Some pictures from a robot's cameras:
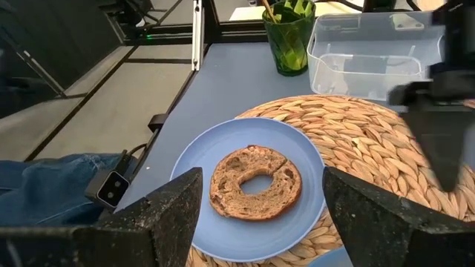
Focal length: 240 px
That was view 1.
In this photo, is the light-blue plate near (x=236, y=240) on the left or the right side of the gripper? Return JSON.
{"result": "left"}
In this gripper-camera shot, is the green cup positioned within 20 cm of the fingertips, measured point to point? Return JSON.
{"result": false}
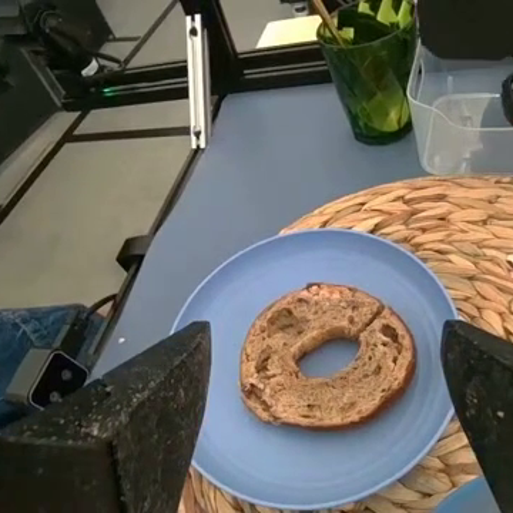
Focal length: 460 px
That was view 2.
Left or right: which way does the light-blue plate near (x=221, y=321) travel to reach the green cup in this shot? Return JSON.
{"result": "right"}
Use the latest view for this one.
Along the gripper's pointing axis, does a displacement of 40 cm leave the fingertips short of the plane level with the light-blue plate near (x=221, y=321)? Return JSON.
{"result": false}
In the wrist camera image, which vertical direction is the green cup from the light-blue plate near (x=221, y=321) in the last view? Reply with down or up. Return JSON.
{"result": "up"}
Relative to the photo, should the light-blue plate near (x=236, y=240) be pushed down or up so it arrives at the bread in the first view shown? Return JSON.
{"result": "up"}
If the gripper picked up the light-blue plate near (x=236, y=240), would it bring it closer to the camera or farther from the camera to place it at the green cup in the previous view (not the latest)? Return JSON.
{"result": "farther"}
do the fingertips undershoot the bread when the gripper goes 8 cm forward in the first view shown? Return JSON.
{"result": true}
